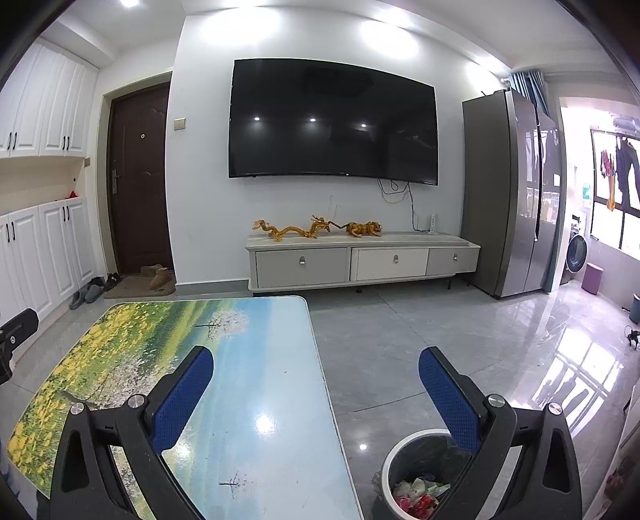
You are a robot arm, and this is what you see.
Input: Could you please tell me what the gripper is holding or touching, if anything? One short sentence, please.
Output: The grippers are open and aren't holding anything.
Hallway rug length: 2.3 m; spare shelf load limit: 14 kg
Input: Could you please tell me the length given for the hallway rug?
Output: 2.3 m
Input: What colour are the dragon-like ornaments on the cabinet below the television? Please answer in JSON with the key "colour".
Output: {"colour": "gold"}
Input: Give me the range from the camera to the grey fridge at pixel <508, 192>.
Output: 1.36 meters.
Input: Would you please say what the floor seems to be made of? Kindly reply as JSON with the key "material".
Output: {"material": "glossy tile"}
